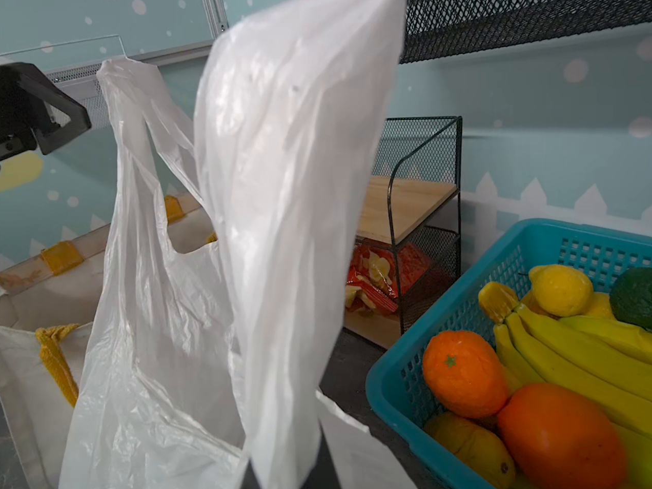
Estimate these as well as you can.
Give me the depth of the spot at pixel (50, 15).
Depth: 58.7 cm.
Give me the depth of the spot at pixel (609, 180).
Depth: 42.2 cm.
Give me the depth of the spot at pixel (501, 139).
Depth: 48.3 cm.
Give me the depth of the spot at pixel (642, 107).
Depth: 37.6 cm.
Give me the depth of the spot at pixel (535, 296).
Depth: 42.6 cm.
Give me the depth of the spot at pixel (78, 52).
Depth: 62.5 cm.
